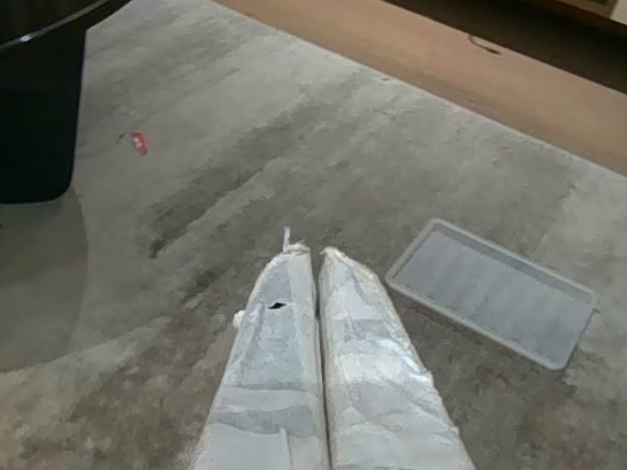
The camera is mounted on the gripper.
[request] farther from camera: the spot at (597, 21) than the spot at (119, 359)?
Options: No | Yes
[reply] Yes
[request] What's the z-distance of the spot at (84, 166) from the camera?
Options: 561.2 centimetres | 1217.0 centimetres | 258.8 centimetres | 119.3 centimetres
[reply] 119.3 centimetres
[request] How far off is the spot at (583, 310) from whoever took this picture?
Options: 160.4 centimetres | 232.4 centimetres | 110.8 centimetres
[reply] 110.8 centimetres
